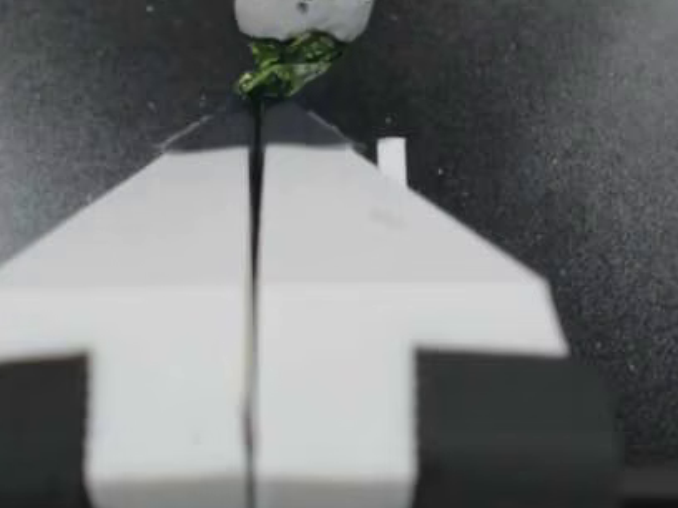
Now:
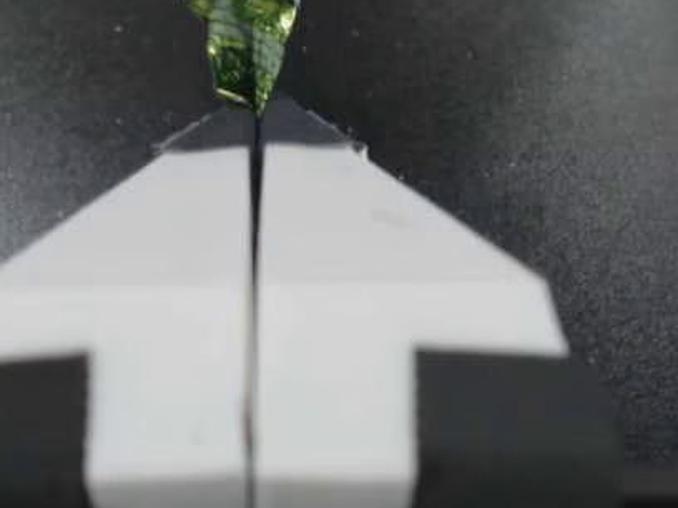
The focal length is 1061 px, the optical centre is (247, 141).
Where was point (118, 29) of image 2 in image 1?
[150, 8]
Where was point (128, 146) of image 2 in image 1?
[160, 131]
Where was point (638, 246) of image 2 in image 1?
out of view
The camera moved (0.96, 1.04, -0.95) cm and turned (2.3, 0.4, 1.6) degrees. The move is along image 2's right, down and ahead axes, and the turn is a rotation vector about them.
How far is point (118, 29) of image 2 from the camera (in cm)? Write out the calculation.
Match in image 1: (150, 8)
Lens distortion: small
With the camera's turn undone = (150, 8) rotated by (-2.3, -0.4, -1.6) degrees = (140, 54)
Parallax in y = 54 - 29 = 25 px
Pixels from centre = 54 - 141 = -87 px
Depth = (focal length · move down - pixels from centre · move ahead) / parallax = (1061 · 1.04 - (-87) · (-0.95)) / 25 = (1103.44 - 82.65) / 25 = 1020.79 / 25 = 40.8 cm
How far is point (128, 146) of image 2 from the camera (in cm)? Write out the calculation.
Match in image 1: (160, 131)
Lens distortion: small
With the camera's turn undone = (160, 131) rotated by (-2.3, -0.4, -1.6) degrees = (153, 176)
Parallax in y = 176 - 146 = 30 px
Pixels from centre = 176 - 141 = 35 px
Depth = (focal length · move down - pixels from centre · move ahead) / parallax = (1061 · 1.04 - 35 · (-0.95)) / 30 = (1103.44 - (-33.25)) / 30 = 1136.69 / 30 = 37.9 cm
